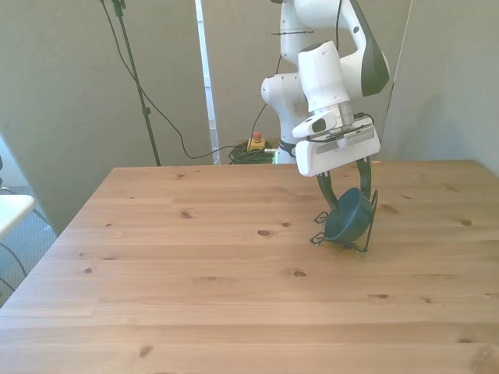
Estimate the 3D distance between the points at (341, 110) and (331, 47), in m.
0.12
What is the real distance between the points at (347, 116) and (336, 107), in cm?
2.9
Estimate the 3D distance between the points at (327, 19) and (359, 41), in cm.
11.9
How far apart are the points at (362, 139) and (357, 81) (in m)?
0.12
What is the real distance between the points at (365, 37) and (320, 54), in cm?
15.0
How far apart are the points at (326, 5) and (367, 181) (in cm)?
41.3
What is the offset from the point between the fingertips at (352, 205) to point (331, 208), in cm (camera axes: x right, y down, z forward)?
-4.8, 0.6, -1.4
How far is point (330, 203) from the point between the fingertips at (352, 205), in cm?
5.6
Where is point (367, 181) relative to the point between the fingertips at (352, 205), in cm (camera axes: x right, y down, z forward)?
3.4, -5.3, -0.1
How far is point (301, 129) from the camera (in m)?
0.61
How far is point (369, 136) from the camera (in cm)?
66.3
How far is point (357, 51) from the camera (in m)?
0.66
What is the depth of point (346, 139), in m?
0.65
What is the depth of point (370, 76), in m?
0.63
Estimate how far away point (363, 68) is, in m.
0.64
